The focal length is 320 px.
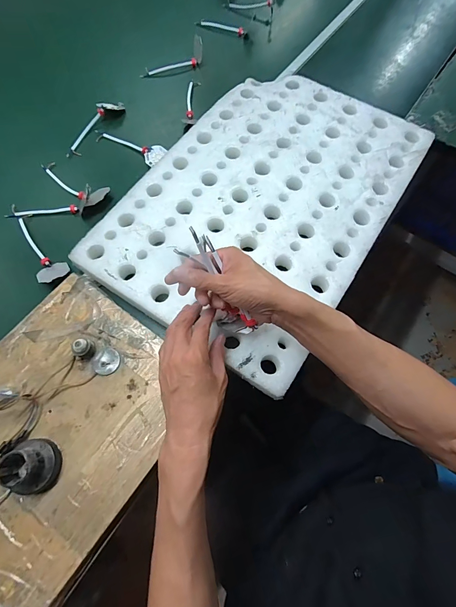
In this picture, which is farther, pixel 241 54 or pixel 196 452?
pixel 241 54

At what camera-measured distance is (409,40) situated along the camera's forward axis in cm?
72.4

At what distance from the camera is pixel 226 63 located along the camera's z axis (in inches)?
29.08

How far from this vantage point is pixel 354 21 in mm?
734

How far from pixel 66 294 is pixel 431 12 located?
0.993m

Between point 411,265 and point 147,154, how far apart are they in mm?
1045

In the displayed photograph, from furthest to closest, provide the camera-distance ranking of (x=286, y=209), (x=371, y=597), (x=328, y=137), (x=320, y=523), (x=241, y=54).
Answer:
(x=241, y=54), (x=328, y=137), (x=286, y=209), (x=320, y=523), (x=371, y=597)

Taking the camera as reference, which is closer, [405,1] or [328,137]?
[328,137]

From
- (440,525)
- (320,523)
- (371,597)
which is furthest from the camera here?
(320,523)

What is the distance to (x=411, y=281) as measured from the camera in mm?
1228

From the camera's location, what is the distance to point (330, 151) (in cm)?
55.9

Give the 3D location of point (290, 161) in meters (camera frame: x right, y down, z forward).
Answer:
(0.107, -0.243, 0.551)

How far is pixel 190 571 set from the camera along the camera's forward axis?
31.1cm

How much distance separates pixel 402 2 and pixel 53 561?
48.87 inches

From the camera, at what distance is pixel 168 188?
53.2 cm

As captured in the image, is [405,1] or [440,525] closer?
[440,525]

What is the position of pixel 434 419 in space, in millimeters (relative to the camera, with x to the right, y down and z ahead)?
(220, 123, 343)

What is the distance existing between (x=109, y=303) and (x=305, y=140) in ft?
1.422

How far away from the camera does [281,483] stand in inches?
21.03

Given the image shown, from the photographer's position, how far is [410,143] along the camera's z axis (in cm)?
56.5

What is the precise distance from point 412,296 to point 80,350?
1.216 m

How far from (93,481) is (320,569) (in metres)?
0.271

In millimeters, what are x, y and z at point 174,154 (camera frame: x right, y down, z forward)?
(-94, -259, 560)
